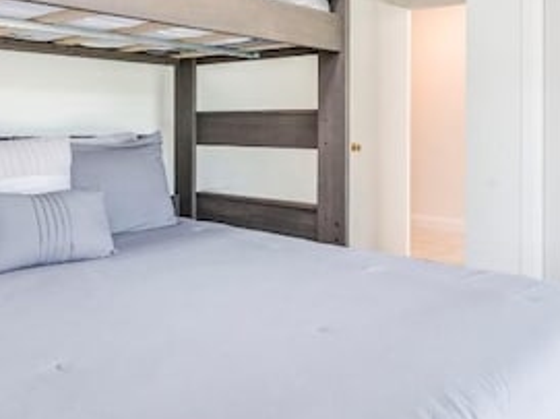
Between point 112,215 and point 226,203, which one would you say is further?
point 226,203

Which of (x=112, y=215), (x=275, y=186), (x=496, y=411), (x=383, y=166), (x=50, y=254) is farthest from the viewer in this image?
(x=383, y=166)

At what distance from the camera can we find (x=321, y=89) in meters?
2.69

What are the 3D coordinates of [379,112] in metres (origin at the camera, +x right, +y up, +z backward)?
(0.73, 0.72, -4.29)

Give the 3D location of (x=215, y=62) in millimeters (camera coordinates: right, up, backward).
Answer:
(-337, 795, -3157)

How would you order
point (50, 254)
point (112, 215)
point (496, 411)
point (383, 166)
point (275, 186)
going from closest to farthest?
point (496, 411) < point (50, 254) < point (112, 215) < point (275, 186) < point (383, 166)

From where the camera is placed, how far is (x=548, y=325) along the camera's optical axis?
4.52ft

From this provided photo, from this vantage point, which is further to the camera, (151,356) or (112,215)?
(112,215)

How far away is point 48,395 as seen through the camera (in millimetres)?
1069

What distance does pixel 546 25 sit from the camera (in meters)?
2.86

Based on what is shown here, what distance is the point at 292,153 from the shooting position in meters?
3.00

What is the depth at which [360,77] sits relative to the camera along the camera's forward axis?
4.11 metres

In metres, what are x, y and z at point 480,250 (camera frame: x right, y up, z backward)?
(1.07, -0.21, -3.20)

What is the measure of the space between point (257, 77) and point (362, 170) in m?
1.39

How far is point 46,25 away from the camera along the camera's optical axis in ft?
6.95

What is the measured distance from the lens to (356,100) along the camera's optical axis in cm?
407

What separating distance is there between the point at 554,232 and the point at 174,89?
2148 millimetres

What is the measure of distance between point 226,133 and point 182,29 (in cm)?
98

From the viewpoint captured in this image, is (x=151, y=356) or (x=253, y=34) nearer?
(x=151, y=356)

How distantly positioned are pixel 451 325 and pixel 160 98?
7.74 feet

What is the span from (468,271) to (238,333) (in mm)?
826

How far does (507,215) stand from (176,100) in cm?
189

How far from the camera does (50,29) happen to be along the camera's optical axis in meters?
2.23
